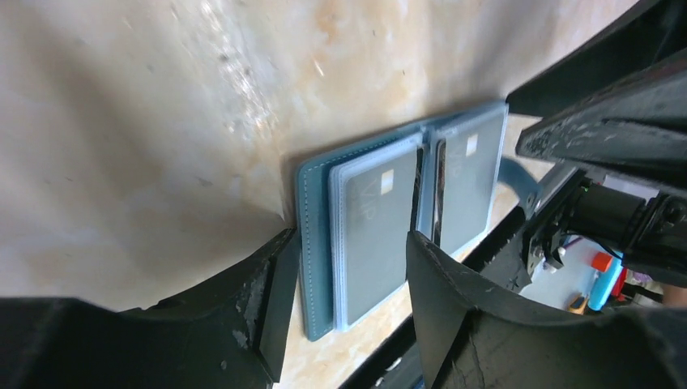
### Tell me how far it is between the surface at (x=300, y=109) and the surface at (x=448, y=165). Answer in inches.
approx. 3.7 inches

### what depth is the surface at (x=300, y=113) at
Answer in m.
approx. 0.132 meters

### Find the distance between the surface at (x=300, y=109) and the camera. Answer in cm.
approx. 13.1 centimeters

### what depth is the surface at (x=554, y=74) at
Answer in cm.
approx. 18.6 centimeters

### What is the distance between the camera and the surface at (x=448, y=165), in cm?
approx. 18.9 centimeters

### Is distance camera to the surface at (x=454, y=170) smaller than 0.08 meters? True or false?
false

